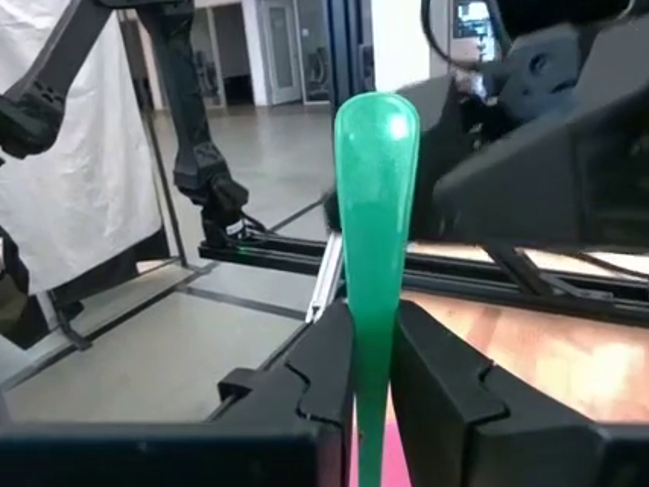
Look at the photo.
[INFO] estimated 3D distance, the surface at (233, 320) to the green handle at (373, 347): 2.21 m.
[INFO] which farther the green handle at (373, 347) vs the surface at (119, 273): The surface at (119, 273).
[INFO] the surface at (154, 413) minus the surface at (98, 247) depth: -0.66 m.
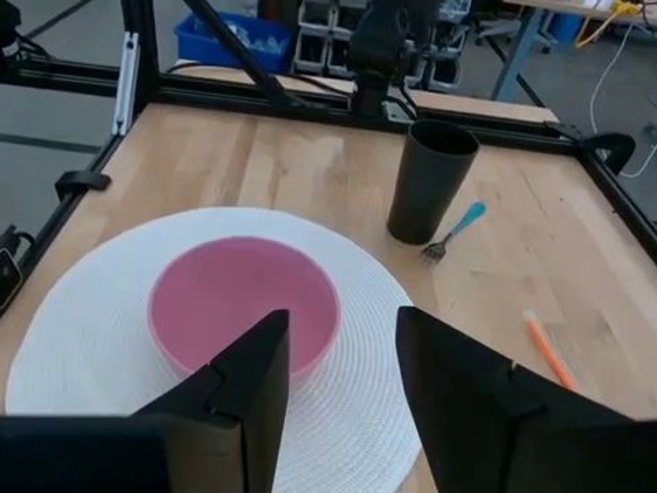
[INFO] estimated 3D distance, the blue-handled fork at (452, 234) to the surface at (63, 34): 3.28 m.
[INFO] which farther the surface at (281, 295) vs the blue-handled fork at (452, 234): The blue-handled fork at (452, 234).
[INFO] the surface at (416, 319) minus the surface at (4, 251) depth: -0.28 m.
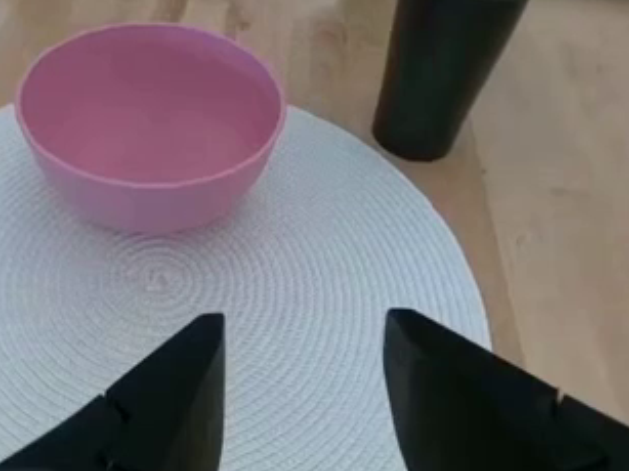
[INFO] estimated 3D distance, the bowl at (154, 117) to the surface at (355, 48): 0.21 m.
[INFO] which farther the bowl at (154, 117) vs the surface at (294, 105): The surface at (294, 105).
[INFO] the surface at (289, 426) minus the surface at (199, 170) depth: -0.10 m.
